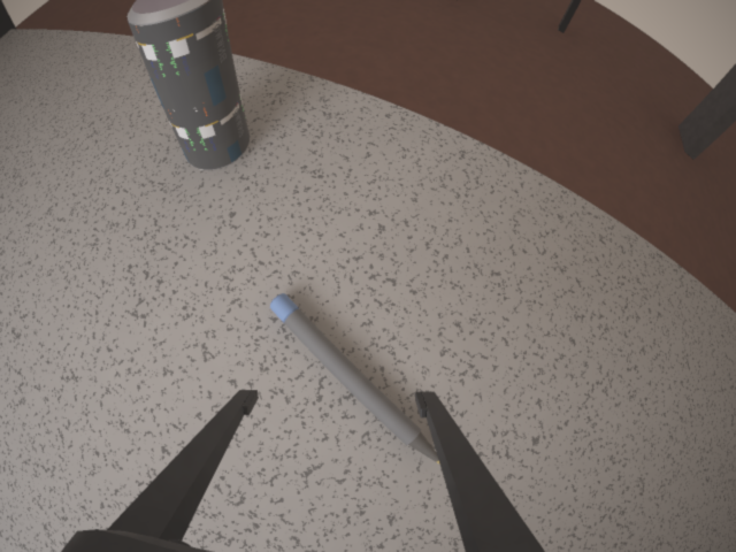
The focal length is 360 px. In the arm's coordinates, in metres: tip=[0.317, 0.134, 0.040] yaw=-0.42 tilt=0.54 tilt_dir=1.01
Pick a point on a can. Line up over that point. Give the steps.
Can: pixel (193, 76)
Spot straight below the gripper: (334, 400)
Gap right in the image ≈ -0.085 m
Gap up in the image ≈ 0.157 m
Image right, in the arm's axes = (cos(yaw), sin(yaw)) = (cos(-0.42), sin(-0.42)) = (0.913, -0.408)
Image up, in the arm's axes = (-sin(yaw), cos(yaw)) = (0.408, 0.913)
Move = gap right × image right + gap up × image up = -0.085 × (0.913, -0.408) + 0.157 × (0.408, 0.913) = (-0.014, 0.178) m
Goal = tip + move = (0.317, 0.134) + (-0.014, 0.178) = (0.303, 0.312) m
Length of the move = √((-0.014)² + 0.178²) = 0.179 m
Already lined up (within 0.02 m)? 0.179 ≥ 0.02, so no
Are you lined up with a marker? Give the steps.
Marker: pixel (351, 376)
Spot straight below the gripper: (334, 400)
Gap right in the image ≈ 0.009 m
Gap up in the image ≈ 0.013 m
Image right, in the arm's axes = (cos(yaw), sin(yaw)) = (cos(-0.42), sin(-0.42)) = (0.913, -0.408)
Image up, in the arm's axes = (-sin(yaw), cos(yaw)) = (0.408, 0.913)
Move = gap right × image right + gap up × image up = 0.009 × (0.913, -0.408) + 0.013 × (0.408, 0.913) = (0.014, 0.008) m
Goal = tip + move = (0.317, 0.134) + (0.014, 0.008) = (0.331, 0.142) m
Length of the move = √(0.014² + 0.008²) = 0.016 m
Lined up (within 0.02 m)? 0.016 < 0.02, so yes
